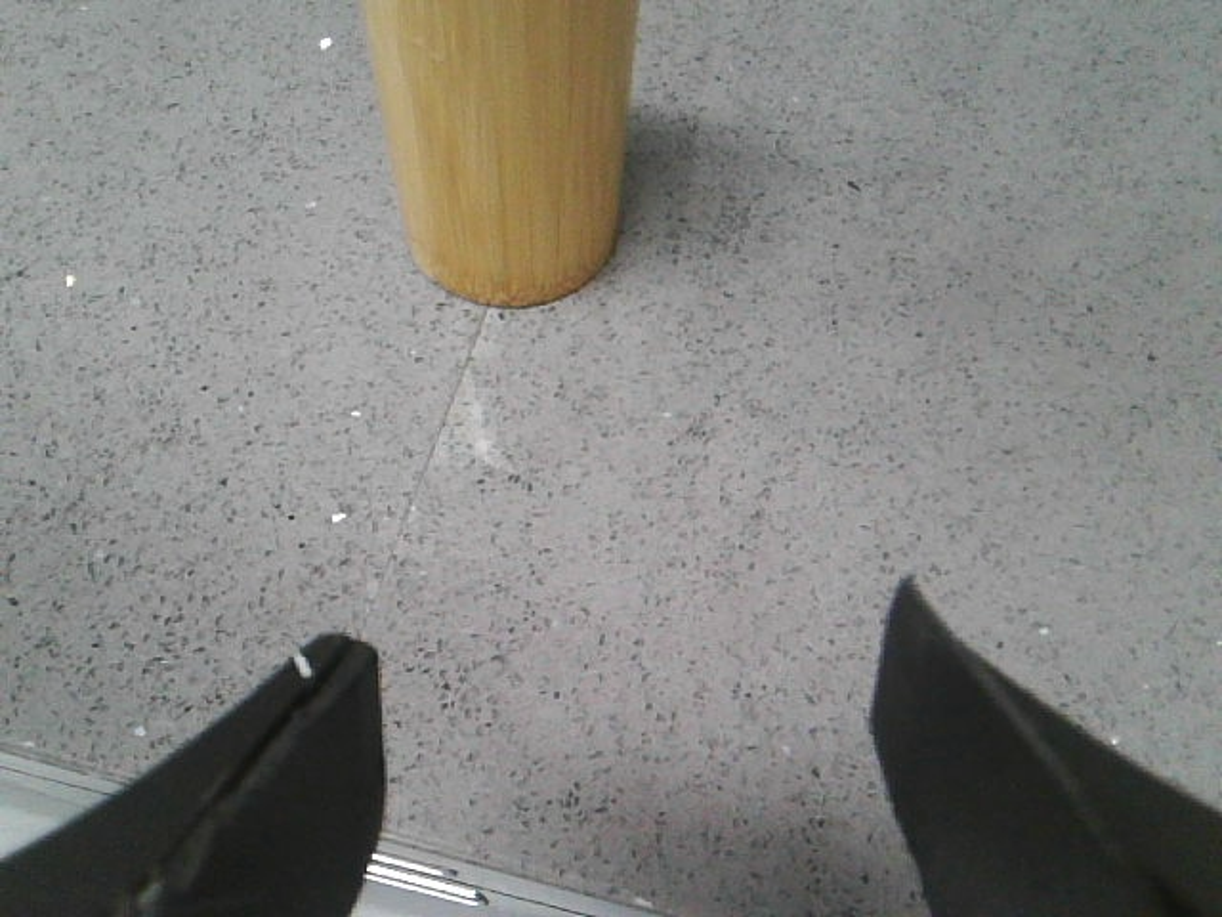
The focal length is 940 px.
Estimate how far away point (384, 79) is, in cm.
27.8
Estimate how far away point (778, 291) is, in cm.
35.1
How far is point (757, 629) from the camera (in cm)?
28.4
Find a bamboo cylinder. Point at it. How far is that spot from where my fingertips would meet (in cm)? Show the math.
Where the fingertips would meet: pixel (629, 694), depth ~ 11.7 cm
Bamboo cylinder: pixel (503, 94), depth ~ 26.1 cm
Forward = object depth - fingertip depth = 26.1 - 11.7 = 14.4 cm
Right of the fingertips ~ -3.1 cm
Down from the fingertips ~ -12.6 cm
Straight-line distance = sqrt(forward**2 + right**2 + down**2) = sqrt(14.4**2 + (-3.1)**2 + (-12.6)**2) = 19.4 cm
